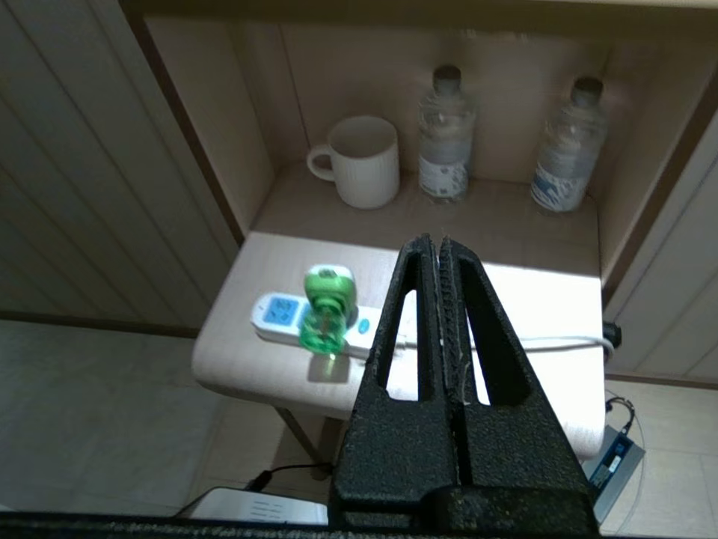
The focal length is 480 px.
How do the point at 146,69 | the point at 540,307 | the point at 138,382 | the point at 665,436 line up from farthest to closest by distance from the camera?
the point at 138,382
the point at 665,436
the point at 146,69
the point at 540,307

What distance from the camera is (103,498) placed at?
3.919 feet

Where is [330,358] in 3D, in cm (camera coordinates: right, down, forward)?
(-3.0, 9.7, 53.0)

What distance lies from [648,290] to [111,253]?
1144 mm

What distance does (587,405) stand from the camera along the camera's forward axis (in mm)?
465

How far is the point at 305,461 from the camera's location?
3.860 feet

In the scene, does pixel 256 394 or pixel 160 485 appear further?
pixel 160 485

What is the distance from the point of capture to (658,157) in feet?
1.31

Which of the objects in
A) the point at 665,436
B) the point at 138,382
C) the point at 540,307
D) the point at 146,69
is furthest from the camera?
the point at 138,382

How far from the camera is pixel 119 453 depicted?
1.25 m

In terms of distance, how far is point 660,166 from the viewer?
392 mm

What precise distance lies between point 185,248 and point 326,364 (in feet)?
2.15

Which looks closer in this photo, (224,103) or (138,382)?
(224,103)

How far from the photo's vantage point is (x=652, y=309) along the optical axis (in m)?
0.90

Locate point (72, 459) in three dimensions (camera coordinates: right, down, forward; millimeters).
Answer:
(-725, 481, 1259)

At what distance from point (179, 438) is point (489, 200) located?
103.1 centimetres

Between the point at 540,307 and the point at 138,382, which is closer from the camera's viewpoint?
the point at 540,307

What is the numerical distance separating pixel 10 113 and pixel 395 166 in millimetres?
672

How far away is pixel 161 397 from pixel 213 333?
0.89 metres

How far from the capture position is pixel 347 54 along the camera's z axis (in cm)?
58.0

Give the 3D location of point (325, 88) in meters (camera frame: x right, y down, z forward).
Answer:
(-0.043, -0.235, 0.627)

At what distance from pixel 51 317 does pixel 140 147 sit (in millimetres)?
918

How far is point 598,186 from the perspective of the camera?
593 millimetres
